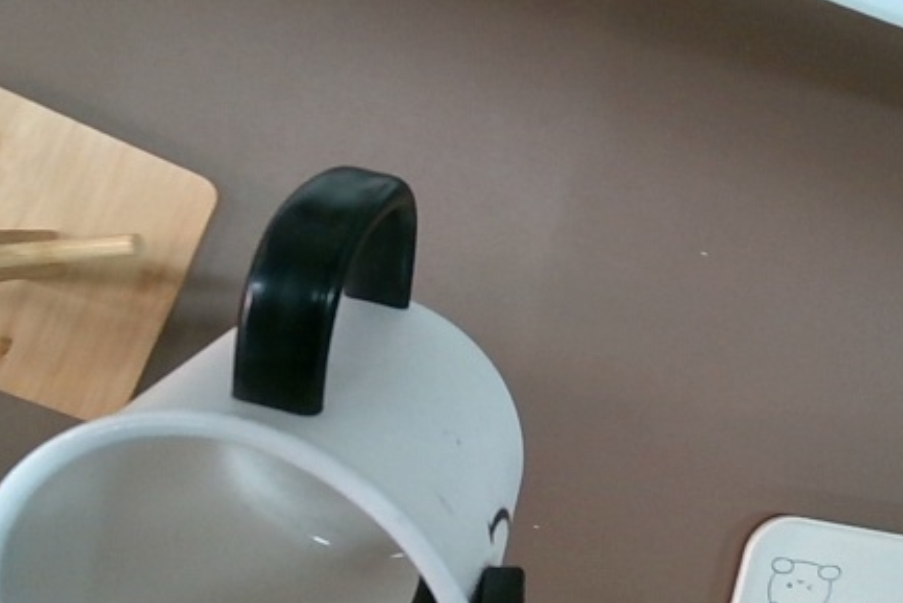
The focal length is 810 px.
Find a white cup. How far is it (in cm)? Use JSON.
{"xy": [205, 535], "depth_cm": 19.4}
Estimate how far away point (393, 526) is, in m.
0.127
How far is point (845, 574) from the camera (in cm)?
61.0
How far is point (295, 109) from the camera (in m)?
0.492
